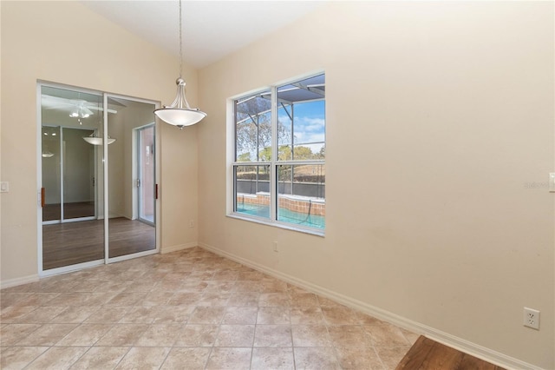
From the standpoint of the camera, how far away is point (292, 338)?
2111 mm

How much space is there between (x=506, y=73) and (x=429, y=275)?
1.55 meters

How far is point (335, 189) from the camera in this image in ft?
8.89

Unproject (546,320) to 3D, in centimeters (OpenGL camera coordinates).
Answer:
(170, -85, -164)

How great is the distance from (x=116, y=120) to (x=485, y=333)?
4.88 meters

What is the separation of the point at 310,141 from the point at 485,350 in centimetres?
236

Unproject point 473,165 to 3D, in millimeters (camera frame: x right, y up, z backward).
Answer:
(1426, 142, -1882)

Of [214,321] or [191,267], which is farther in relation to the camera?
[191,267]

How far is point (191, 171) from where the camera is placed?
15.1 ft

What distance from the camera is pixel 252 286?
309 centimetres

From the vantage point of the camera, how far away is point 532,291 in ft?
5.51

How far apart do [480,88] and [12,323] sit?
4.26 metres

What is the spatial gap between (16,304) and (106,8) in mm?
3604

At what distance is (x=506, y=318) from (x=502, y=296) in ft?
0.48

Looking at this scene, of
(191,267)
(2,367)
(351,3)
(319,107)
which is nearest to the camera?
(2,367)

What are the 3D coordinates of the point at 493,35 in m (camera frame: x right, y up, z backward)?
(1.49, 1.03, -1.78)

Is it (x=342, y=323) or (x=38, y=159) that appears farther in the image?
(x=38, y=159)

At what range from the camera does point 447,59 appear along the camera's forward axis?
1980mm

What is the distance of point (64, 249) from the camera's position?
356 cm

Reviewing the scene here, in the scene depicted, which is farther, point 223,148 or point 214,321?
point 223,148

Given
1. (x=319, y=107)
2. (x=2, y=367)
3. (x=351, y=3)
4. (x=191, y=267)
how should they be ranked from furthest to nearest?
(x=191, y=267)
(x=319, y=107)
(x=351, y=3)
(x=2, y=367)

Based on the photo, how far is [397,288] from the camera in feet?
7.47

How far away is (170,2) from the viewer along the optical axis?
10.1ft
